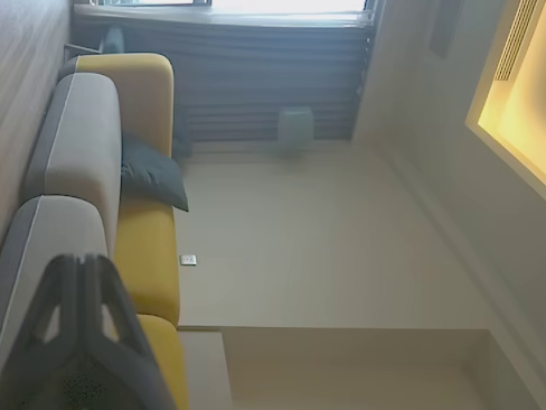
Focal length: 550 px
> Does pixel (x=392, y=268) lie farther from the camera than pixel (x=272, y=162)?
no
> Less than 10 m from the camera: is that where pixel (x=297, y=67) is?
yes
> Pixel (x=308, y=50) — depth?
3.9 m
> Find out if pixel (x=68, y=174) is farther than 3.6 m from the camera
no
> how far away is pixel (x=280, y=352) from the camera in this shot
2.8 m
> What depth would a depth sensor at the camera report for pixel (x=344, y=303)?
3.0 m
